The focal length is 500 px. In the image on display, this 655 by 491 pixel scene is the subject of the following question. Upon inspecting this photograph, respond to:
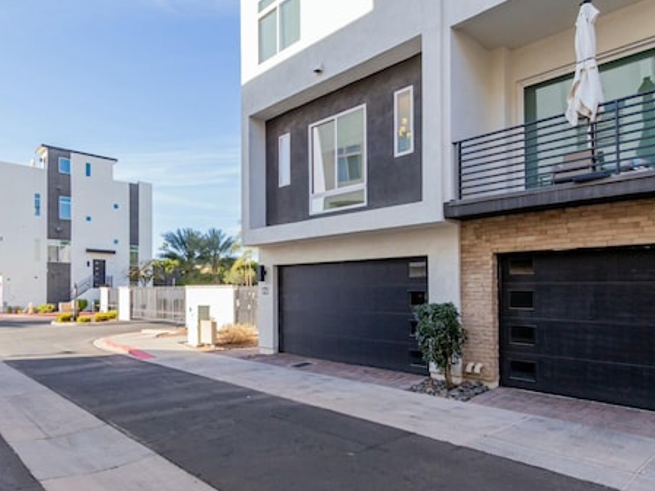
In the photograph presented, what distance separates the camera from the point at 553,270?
28.3 feet

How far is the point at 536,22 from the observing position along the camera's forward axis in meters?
9.19

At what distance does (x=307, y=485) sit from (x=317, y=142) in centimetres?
916

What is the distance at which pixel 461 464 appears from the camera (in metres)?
5.53

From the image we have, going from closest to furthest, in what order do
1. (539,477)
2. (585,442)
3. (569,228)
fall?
(539,477) < (585,442) < (569,228)

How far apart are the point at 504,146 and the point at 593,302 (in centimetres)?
303

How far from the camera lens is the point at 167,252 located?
3808 cm

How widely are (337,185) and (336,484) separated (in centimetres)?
797

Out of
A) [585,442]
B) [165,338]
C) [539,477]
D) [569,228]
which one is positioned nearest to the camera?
[539,477]

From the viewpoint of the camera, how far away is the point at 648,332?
765cm

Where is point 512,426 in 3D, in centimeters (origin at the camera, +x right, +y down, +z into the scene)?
(250, 247, 696)

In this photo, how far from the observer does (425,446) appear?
20.0ft

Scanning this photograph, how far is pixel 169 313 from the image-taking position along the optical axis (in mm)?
25018

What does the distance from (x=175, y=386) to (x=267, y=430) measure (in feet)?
11.9

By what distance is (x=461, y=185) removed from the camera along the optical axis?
932cm

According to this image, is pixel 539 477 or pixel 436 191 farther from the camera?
pixel 436 191

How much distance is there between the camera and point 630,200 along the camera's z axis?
7.60m

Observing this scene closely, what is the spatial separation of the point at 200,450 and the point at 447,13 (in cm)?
836

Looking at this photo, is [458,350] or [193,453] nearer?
[193,453]

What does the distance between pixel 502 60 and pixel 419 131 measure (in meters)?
2.13

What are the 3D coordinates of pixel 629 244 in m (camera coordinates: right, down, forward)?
(4.40, -0.01, 7.68)

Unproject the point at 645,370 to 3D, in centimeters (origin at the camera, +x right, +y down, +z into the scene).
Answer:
(463, 184, 765)
